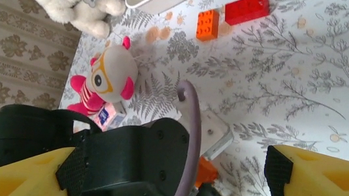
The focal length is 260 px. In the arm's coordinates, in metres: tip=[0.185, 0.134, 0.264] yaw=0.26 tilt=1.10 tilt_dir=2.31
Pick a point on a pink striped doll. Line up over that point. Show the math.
Pink striped doll: at (110, 77)
Spot straight below the gripper: (339, 176)
Gap right in the image ~ -0.319 m
Gap up in the image ~ 0.184 m
Image right, in the arm's axes = (cos(yaw), sin(yaw)) = (cos(0.26), sin(0.26)) = (0.966, 0.257)
Image up, in the arm's axes = (-sin(yaw), cos(yaw)) = (-0.257, 0.966)
Move = gap right * image right + gap up * image up = -0.319 * (0.966, 0.257) + 0.184 * (-0.257, 0.966) = (-0.355, 0.096) m
Target = tip + move = (0.185, 0.134) + (-0.355, 0.096) = (-0.170, 0.230) m
Length of the move = sqrt((-0.355)**2 + 0.096**2) = 0.368 m
Already lined up (within 0.02 m)? 0.368 >= 0.02, so no
